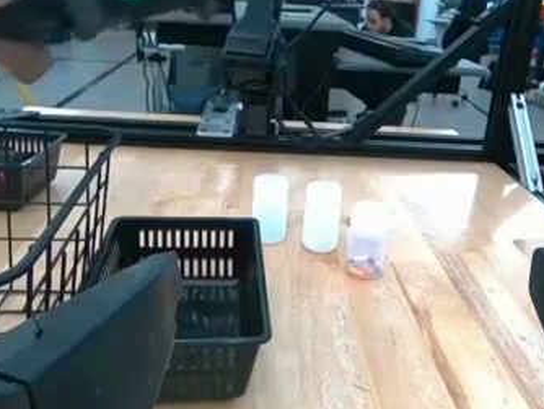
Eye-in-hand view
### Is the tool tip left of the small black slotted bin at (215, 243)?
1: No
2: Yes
1

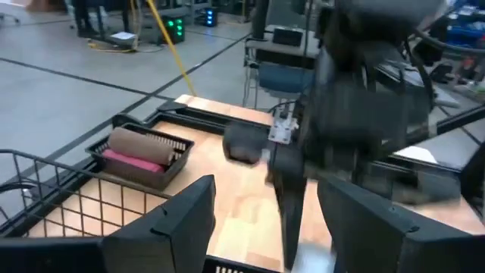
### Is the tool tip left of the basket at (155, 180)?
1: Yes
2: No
2

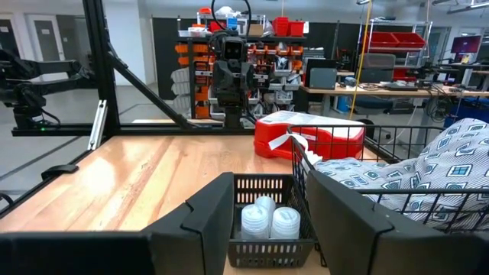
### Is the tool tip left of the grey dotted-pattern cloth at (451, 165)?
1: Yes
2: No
1

